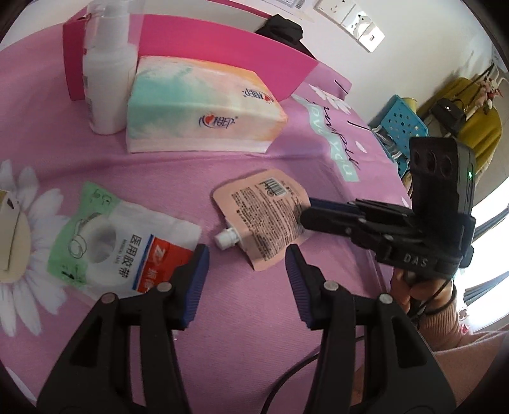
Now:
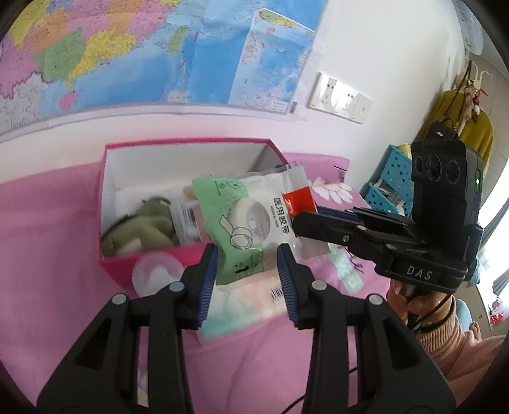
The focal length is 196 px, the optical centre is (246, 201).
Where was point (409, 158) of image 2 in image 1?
[413, 112]
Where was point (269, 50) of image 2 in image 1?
out of view
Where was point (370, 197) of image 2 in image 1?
hidden
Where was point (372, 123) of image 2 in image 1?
[380, 58]
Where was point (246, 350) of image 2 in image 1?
[190, 183]
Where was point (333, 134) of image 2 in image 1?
[338, 47]
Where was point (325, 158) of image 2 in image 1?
[326, 67]
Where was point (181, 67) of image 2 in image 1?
out of view
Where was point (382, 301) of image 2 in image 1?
on the gripper
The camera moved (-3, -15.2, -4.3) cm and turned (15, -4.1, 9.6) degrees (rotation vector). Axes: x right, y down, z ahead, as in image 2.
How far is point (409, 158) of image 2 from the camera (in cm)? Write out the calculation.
Same point in image 1: (413, 112)
Lens distortion: too large to triangulate
Depth ~ 59.6 cm
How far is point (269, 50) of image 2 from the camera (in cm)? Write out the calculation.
Same point in image 1: out of view, so can't triangulate
Depth ~ 25.5 cm
